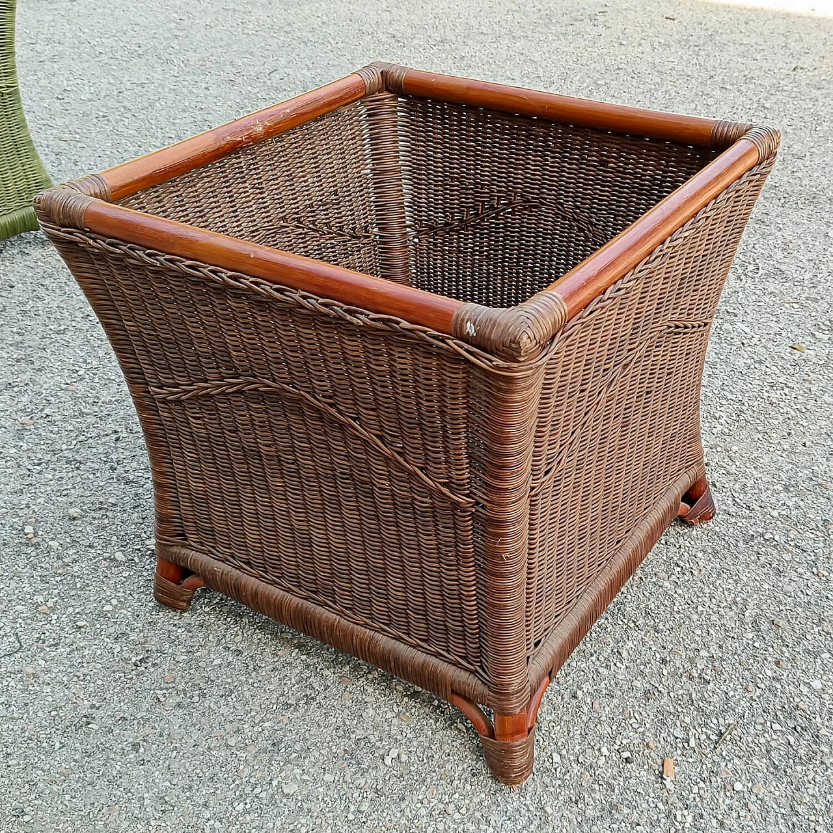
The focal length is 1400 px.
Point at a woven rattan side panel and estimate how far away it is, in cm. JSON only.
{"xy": [627, 405], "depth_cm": 148.1}
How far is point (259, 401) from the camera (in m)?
1.429
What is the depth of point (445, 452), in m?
1.316
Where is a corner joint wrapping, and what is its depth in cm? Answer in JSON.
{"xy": [511, 326], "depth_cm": 118.9}
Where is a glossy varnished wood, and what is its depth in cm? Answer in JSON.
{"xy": [271, 267], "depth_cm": 129.7}
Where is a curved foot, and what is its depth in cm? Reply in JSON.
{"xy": [505, 737], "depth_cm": 145.8}
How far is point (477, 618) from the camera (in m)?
1.419
